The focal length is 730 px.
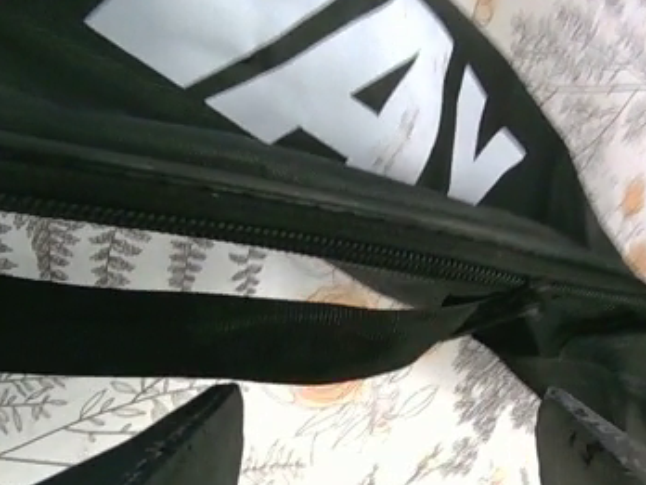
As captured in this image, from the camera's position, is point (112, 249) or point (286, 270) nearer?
point (112, 249)

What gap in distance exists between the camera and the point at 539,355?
0.214 metres

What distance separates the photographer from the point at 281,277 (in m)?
0.219

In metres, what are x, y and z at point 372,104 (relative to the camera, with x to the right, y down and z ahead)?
(0.012, -0.032, 0.172)

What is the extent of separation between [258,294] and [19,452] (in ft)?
0.247

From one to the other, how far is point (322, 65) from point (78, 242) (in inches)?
2.87

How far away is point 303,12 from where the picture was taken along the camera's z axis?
0.522 feet

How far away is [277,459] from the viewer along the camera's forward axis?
0.226 meters

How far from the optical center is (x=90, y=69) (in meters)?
0.147

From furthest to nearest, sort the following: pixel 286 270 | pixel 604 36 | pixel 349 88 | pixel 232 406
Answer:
1. pixel 604 36
2. pixel 286 270
3. pixel 349 88
4. pixel 232 406

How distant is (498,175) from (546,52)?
0.099 meters

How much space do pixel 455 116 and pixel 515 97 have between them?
1.13 inches

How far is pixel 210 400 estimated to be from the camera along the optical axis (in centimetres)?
13.3

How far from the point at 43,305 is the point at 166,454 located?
85 mm

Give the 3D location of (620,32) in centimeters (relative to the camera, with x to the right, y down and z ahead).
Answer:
(12.9, -9.1, 30.9)

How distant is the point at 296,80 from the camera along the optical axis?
0.162 meters

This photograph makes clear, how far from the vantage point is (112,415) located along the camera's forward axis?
19.2cm

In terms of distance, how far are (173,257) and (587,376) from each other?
0.125 meters

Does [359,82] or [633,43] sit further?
[633,43]

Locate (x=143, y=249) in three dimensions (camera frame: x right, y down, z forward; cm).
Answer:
(-4.6, 0.2, 19.3)

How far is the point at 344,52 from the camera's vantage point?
0.166 m

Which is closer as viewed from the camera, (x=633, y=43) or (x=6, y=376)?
(x=6, y=376)

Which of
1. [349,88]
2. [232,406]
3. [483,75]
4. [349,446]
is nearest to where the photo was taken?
[232,406]
